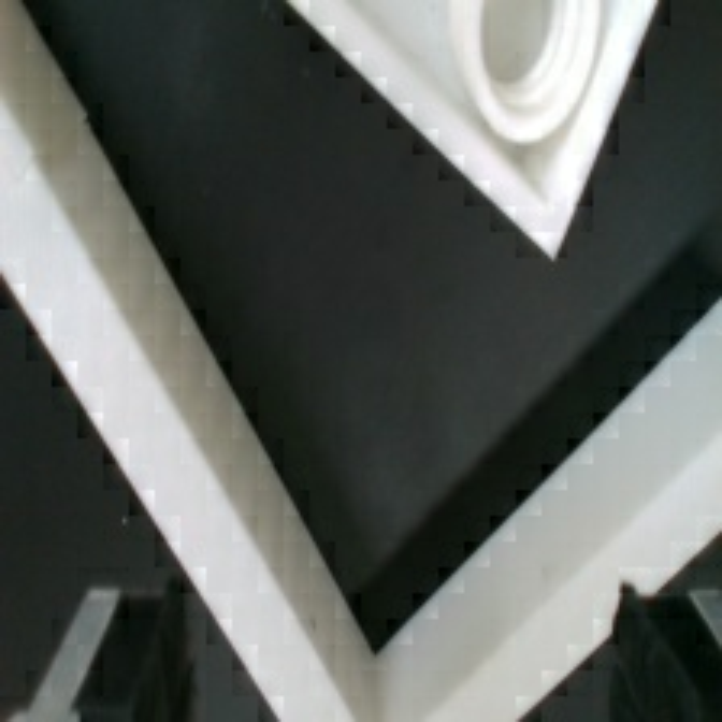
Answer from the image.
(1) does the white rail seen at (x=195, y=420) exceed 7.4 centimeters in distance from the camera
True or false?
Solution: true
(2) I want to know how far point (x=639, y=433) is from the camera. Tell me briefly.
Solution: About 17.1 centimeters.
(3) Compare point (x=562, y=175) with point (x=623, y=185): which one is closer to the camera? Answer in a sentence.
Solution: Point (x=562, y=175) is in front.
(4) What's the range from the camera to point (x=697, y=53)? Tell me briefly.
Solution: Estimated at 15.5 centimeters.
(5) distance from the white rail seen at (x=195, y=420) to point (x=649, y=69)? Tell me briefly.
Solution: About 15.0 centimeters, straight-line.
(6) In three-dimensional space, how far apart are point (x=697, y=53) and point (x=249, y=556)? Answer in a sentence.
Solution: It's about 16.2 centimeters.
